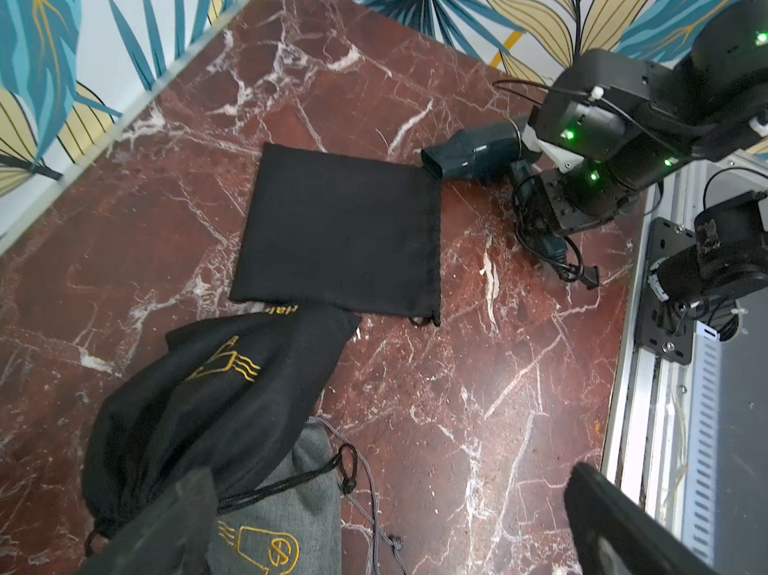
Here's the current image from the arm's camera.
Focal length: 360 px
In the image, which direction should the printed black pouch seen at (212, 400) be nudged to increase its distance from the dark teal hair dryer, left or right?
left

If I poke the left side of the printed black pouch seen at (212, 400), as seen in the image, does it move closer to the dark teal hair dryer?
yes

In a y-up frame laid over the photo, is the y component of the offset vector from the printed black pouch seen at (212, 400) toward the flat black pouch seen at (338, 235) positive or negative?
positive

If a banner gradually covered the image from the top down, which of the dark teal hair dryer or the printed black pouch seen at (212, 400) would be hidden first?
the dark teal hair dryer

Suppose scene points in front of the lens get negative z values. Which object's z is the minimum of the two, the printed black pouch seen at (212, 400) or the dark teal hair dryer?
the dark teal hair dryer

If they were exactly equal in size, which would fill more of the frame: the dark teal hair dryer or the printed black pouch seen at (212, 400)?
the printed black pouch

